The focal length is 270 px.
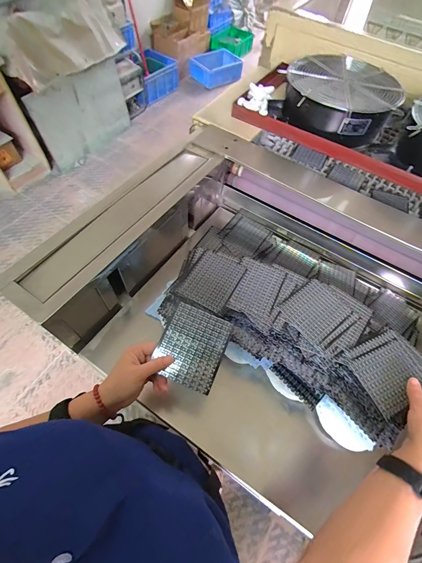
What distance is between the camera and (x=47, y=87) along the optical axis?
1436 mm

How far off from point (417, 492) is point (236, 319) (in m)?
0.349

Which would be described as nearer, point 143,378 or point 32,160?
point 143,378

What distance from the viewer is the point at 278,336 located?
0.526 meters

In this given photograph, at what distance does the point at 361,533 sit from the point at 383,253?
585 millimetres

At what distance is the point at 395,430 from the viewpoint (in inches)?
18.17

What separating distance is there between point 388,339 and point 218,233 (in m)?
0.501

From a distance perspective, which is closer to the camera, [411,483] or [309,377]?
[411,483]

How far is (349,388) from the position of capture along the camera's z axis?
0.487 metres

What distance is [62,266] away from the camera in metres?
0.574

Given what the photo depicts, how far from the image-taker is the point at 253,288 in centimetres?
55.7

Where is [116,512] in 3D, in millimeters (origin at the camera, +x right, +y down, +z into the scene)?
(-74, 182, 212)

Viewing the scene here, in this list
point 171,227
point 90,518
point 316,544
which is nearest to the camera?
point 90,518

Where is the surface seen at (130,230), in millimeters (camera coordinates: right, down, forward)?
(-176, -112, 589)

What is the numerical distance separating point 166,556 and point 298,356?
373 millimetres

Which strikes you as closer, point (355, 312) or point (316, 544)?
point (316, 544)

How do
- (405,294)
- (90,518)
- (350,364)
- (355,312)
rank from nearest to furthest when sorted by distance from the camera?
(90,518)
(350,364)
(355,312)
(405,294)

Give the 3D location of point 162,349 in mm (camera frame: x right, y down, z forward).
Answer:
(-78, 110, 434)

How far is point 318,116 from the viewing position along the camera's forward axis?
2.550ft

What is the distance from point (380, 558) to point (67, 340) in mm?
607

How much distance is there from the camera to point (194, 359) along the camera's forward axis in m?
0.431

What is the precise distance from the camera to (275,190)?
720 mm

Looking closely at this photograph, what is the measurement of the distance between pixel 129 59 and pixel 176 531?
2525 millimetres
